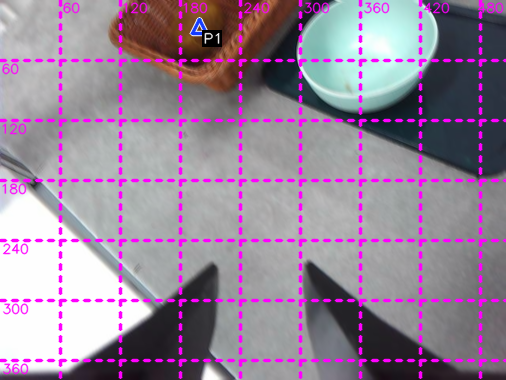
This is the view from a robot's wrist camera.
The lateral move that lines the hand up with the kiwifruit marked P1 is 6.9 cm to the left.
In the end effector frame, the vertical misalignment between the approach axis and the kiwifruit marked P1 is 9.7 cm up.
